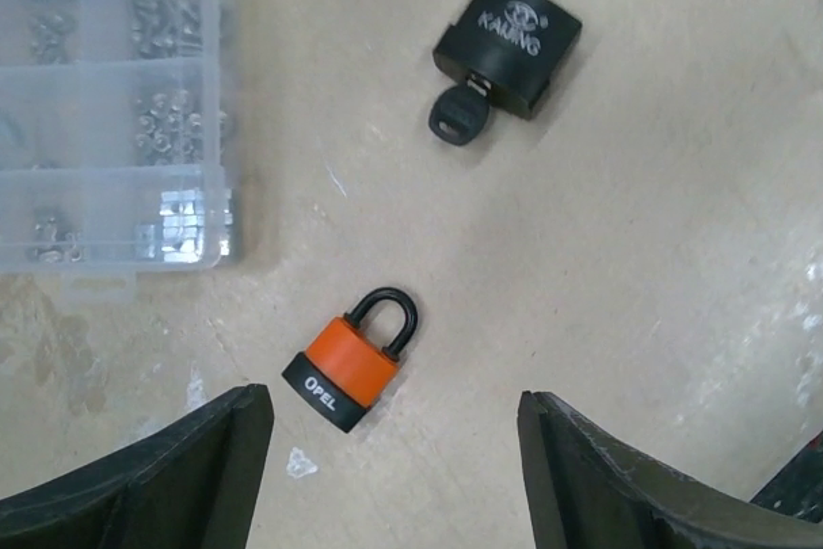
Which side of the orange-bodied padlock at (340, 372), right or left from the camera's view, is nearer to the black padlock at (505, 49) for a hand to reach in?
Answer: Right.
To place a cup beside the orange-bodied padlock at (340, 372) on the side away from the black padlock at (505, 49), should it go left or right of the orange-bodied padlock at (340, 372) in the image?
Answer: Left.
